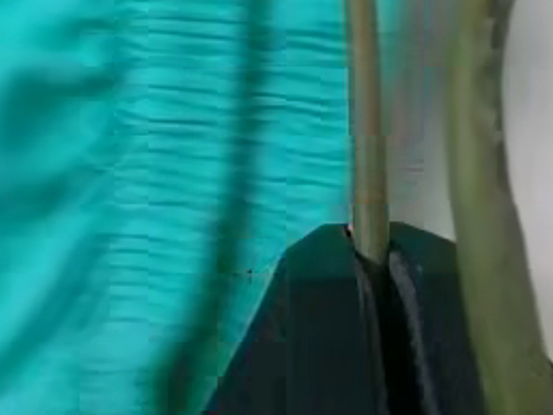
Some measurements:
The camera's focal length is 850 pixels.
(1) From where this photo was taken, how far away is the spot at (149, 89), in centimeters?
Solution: 11.2 cm
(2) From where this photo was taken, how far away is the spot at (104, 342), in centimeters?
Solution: 12.2 cm
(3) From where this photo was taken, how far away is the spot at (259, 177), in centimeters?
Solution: 11.2 cm
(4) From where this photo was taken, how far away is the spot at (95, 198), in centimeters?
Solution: 12.2 cm
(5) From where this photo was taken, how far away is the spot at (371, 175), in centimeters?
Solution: 9.1 cm
